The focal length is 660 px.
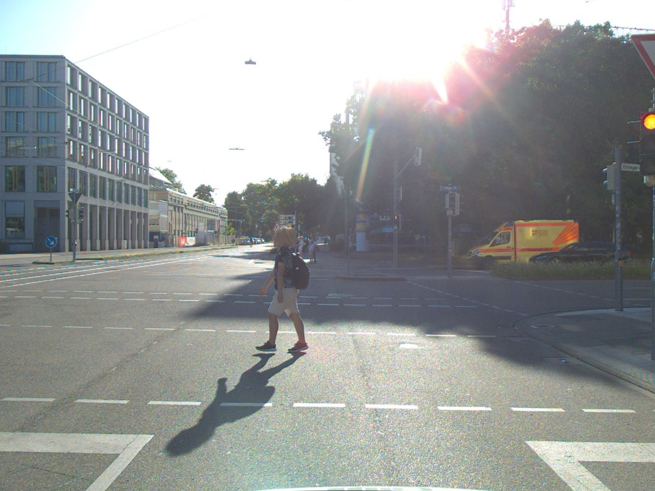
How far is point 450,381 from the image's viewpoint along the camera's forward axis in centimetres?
762

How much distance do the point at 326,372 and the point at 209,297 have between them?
9846 mm

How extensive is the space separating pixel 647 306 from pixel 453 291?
6.06m

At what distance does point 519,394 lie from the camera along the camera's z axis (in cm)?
688

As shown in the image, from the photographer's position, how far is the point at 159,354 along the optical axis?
9102mm

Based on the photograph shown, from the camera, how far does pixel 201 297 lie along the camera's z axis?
1755 cm

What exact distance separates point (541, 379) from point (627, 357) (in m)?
2.06

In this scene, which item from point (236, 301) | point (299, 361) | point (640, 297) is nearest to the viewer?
point (299, 361)

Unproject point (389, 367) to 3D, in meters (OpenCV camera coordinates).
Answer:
(0.81, 1.51, 8.55)

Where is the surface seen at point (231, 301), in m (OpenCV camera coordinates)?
(-2.39, 1.33, 16.60)

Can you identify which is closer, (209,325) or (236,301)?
(209,325)

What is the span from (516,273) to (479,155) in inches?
750

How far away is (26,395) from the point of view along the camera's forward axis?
6616 mm

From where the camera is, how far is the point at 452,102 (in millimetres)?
46875

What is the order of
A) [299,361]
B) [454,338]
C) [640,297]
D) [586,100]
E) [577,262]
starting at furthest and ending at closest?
[586,100]
[577,262]
[640,297]
[454,338]
[299,361]

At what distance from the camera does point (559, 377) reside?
786cm

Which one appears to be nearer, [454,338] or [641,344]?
[641,344]

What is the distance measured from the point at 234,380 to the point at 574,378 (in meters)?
4.03

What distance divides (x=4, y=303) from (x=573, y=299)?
570 inches

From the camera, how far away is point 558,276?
24184mm

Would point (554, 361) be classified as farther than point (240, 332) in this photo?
No

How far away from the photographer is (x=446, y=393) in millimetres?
7024

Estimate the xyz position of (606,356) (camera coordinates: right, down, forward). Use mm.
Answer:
(3949, 1505, 9278)
